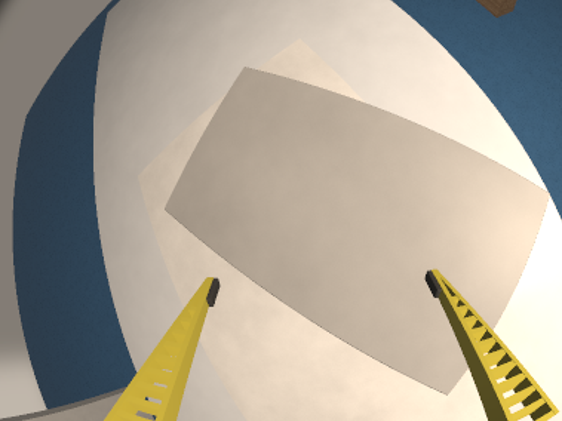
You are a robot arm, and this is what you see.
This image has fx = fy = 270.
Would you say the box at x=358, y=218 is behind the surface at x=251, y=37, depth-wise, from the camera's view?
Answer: No.
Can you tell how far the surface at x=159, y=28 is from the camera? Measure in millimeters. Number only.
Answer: 397
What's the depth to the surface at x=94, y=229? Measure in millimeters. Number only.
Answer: 1627
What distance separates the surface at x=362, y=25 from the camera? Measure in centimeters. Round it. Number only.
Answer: 24
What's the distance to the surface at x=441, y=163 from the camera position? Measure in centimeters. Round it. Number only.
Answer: 14
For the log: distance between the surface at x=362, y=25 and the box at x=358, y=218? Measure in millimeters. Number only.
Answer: 230
